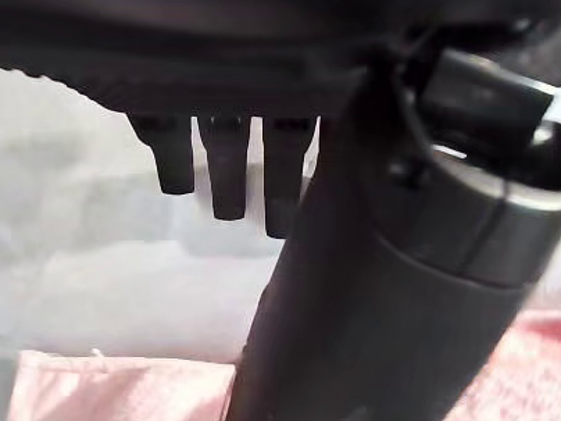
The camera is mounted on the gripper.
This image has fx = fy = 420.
* **deeper object, the spot at (161,150) vs the spot at (431,156):** The spot at (161,150).
* **Distance (the spot at (202,221), the spot at (324,128)):** 12.5 centimeters.
* **the spot at (202,221) range from camera:** 19.8 centimeters.
* **depth excess of the spot at (189,336) over the spot at (324,128):** 14.4 centimeters.
